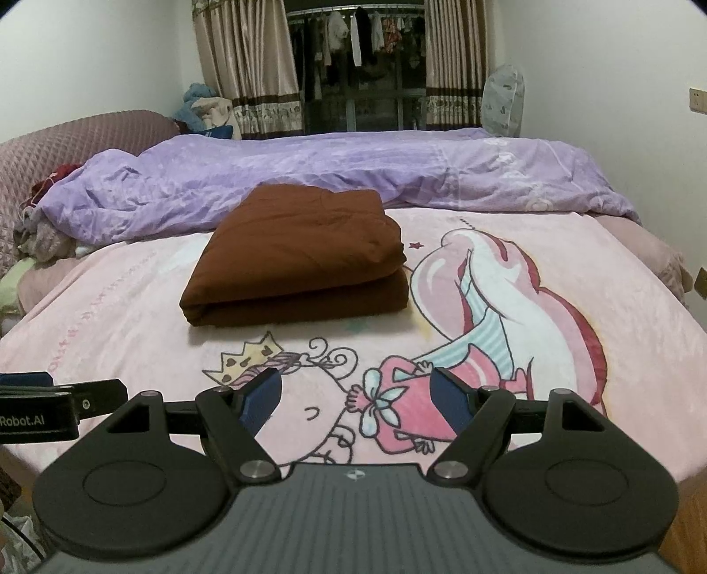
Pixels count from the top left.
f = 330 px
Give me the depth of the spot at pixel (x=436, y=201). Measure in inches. around 27.8 in
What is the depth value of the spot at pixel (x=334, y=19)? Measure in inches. around 89.9 in
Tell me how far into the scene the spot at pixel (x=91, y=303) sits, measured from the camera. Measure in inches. around 18.6 in
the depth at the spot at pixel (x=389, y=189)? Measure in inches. around 28.3 in
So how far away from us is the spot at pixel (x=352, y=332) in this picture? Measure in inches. around 15.2 in
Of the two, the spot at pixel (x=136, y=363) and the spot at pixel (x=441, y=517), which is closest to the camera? the spot at pixel (x=441, y=517)
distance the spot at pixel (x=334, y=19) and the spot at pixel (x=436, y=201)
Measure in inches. around 114.8 in
